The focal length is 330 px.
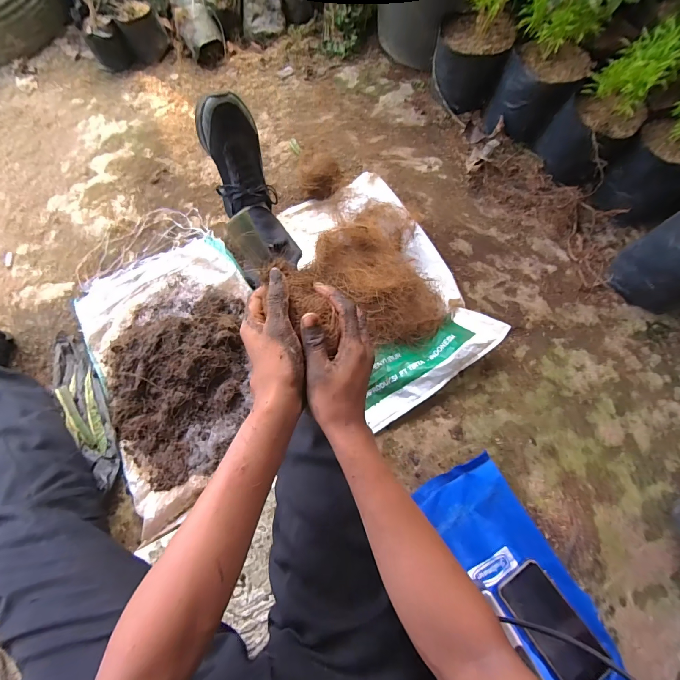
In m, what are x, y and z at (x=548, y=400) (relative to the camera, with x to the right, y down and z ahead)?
(0.395, 0.115, 0.625)

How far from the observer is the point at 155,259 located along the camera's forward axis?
710 mm

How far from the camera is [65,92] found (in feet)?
2.791

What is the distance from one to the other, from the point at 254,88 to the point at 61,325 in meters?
0.732

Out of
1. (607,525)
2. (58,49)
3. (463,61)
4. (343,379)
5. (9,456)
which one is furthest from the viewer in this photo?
(58,49)

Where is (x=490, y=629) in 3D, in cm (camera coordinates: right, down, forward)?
(12.9, 24.8, 28.2)

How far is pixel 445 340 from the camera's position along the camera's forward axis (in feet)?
1.961

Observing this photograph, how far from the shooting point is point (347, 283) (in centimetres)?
57.0

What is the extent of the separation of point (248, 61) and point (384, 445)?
1.008 m

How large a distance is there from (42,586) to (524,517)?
681mm

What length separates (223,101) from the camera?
519 millimetres

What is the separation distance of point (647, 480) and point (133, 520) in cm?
90.7

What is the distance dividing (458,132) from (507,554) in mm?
887

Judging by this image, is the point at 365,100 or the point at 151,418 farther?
the point at 365,100

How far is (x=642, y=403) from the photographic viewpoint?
627 millimetres

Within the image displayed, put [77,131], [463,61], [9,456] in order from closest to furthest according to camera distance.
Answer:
[9,456] < [463,61] < [77,131]

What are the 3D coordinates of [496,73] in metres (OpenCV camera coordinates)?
(0.332, -0.565, 0.699)

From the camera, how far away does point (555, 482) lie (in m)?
0.584

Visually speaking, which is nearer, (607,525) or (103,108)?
(607,525)

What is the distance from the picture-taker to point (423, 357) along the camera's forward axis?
1.986 ft

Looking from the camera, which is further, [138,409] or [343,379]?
[138,409]

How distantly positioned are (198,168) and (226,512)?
31.41 inches

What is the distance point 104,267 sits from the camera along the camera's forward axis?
2.322 ft
